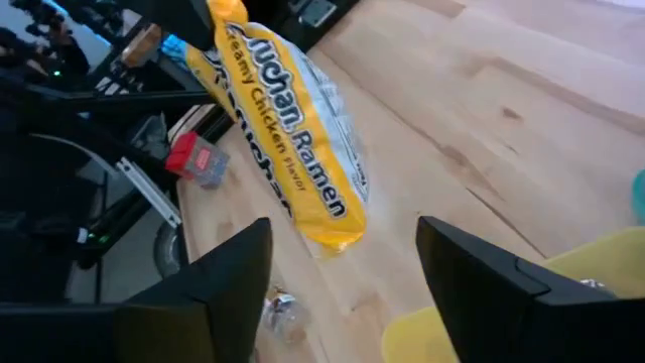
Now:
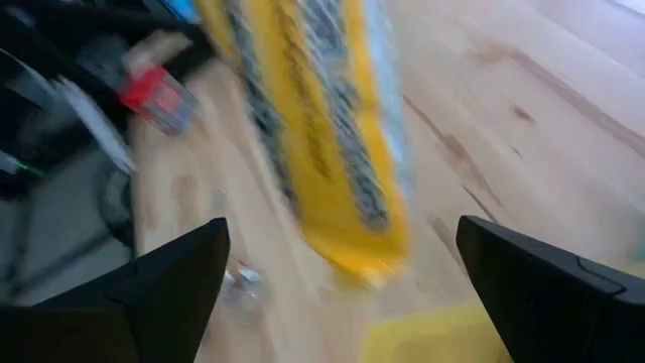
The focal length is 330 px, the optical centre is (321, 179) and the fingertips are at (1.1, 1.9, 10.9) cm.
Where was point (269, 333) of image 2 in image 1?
[312, 350]
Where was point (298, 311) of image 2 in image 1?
[335, 327]
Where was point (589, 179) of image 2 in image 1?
[586, 164]
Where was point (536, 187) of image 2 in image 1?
[534, 177]
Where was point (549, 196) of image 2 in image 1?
[548, 184]
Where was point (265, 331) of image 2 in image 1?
[308, 349]
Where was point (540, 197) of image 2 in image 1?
[539, 186]
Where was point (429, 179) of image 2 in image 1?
[434, 188]
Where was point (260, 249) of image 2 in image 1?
[295, 276]
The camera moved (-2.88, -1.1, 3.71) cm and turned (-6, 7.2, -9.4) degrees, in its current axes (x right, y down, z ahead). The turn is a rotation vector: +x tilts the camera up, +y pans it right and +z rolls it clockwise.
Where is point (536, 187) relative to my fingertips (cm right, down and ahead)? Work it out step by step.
Match in image 1: (534, 177)
Lens distortion: small
With the camera's turn undone = (534, 177) rotated by (6, -7.2, 9.4) degrees = (480, 173)
Shift in x = 480 - 536 = -56 px
Pixels from centre = 480 - 321 = 159 px
Depth = (focal length · move right - pixels from centre · move ahead) / shift = (330 · (-2.88) - 159 · 3.71) / (-56) = (-950.4 - 589.89) / (-56) = -1540.29 / (-56) = 27.5 cm
Right of the camera ≈ 18.2 cm
Down from the camera ≈ 0.6 cm
From the fingertips = (right, down, depth) - fingertips = (18.2, 0.6, 27.5) - (1.1, 1.9, 10.9) = (17.1, -1.3, 16.6) cm
Between the fingers? no
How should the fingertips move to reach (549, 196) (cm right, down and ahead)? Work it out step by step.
Match in image 1: (548, 184)
Lens distortion: small
With the camera's turn undone = (548, 184) rotated by (6, -7.2, 9.4) degrees = (491, 181)
Shift in x = 491 - 549 = -58 px
Pixels from centre = 491 - 321 = 170 px
Depth = (focal length · move right - pixels from centre · move ahead) / shift = (330 · (-2.88) - 170 · 3.71) / (-58) = (-950.4 - 630.7) / (-58) = -1581.1 / (-58) = 27.3 cm
Right of the camera ≈ 19.2 cm
Down from the camera ≈ 1.4 cm
From the fingertips = (right, down, depth) - fingertips = (19.2, 1.4, 27.3) - (1.1, 1.9, 10.9) = (18.1, -0.5, 16.4) cm
Between the fingers? no
